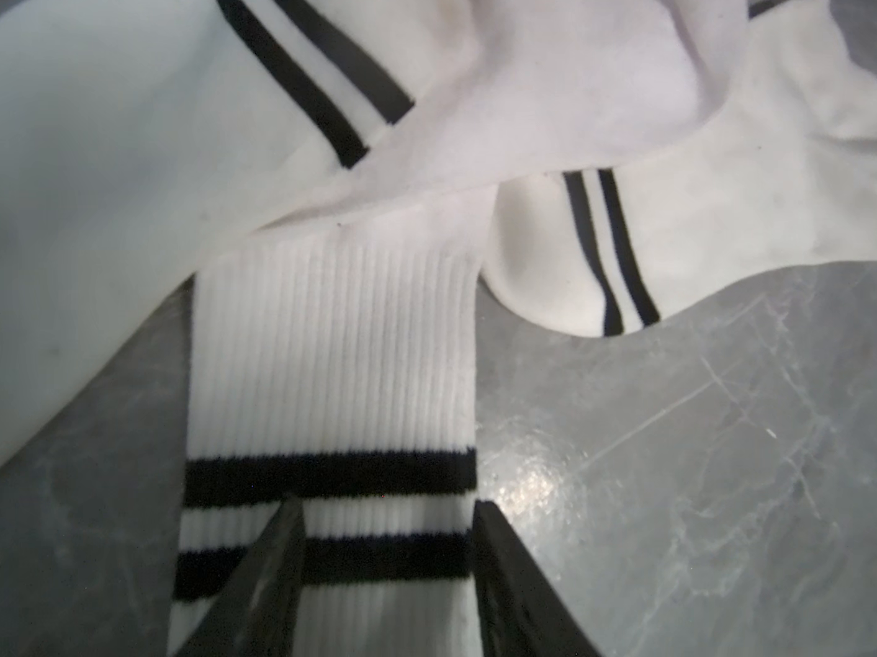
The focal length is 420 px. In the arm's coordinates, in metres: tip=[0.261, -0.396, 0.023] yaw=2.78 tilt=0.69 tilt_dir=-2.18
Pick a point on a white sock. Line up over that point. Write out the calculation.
White sock: pixel (331, 402)
Going straight down, the gripper lands at: (391, 513)
Offset right in the picture: about -0.015 m
Offset up in the picture: about 0.024 m
Picture right, in the arm's axes = (cos(yaw), sin(yaw)) = (cos(2.78), sin(2.78)) = (-0.935, 0.354)
Picture up, in the arm's axes = (-sin(yaw), cos(yaw)) = (-0.354, -0.935)
Move = offset right * picture right + offset up * picture up = -0.015 * (-0.935, 0.354) + 0.024 * (-0.354, -0.935) = (0.006, -0.028) m
Goal = tip + move = (0.261, -0.396) + (0.006, -0.028) = (0.267, -0.424) m
Distance to move = sqrt(0.006^2 + (-0.028)^2) = 0.029 m
Lined up already (within 0.02 m)? 0.029 >= 0.02, so no
